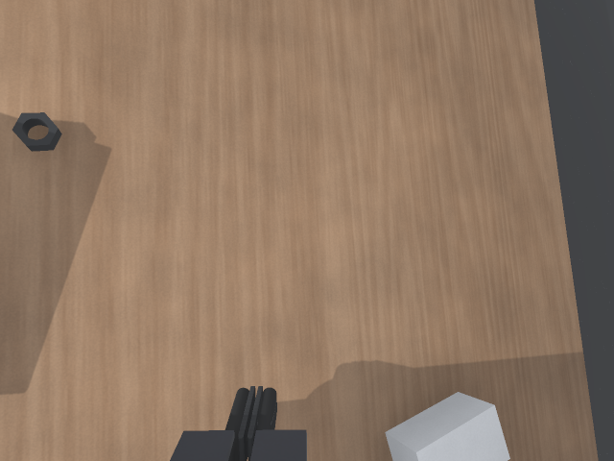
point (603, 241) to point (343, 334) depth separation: 42.9in
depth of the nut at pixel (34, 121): 5.7in
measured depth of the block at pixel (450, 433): 6.8in
